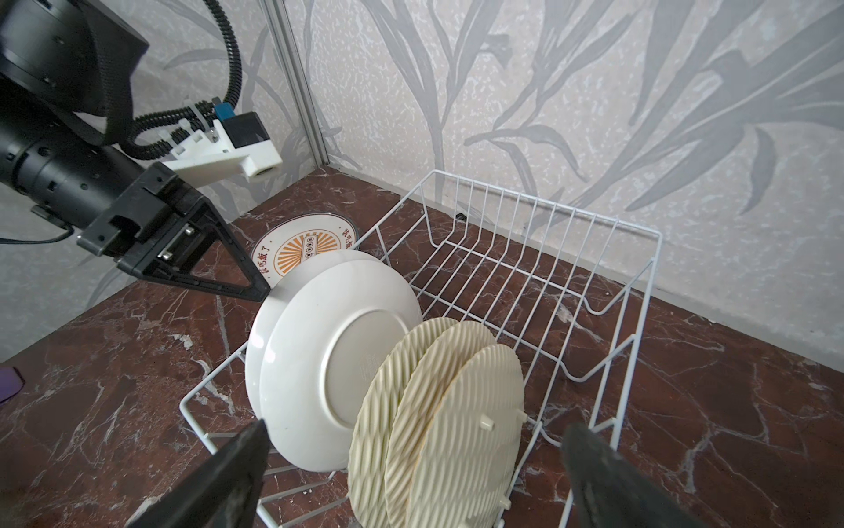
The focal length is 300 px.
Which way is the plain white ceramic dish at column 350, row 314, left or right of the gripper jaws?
Left, as far as I can tell.
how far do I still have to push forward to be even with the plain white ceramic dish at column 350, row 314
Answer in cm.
About 16.7 centimeters, forward only.
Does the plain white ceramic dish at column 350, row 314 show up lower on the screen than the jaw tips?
No.
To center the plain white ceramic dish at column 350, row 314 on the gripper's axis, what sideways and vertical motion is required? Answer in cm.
You'd move 6.1 centimeters to the left and 7.4 centimeters down.
